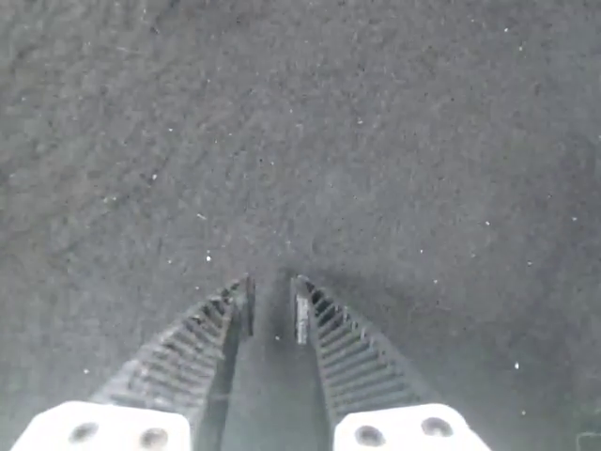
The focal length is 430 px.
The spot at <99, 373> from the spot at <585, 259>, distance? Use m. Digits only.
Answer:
0.180
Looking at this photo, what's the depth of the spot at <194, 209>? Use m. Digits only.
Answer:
0.156
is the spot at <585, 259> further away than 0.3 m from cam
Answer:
no
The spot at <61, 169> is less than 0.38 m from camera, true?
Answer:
yes
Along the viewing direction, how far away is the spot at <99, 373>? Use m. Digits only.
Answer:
0.152
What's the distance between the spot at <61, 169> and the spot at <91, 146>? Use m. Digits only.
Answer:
0.014
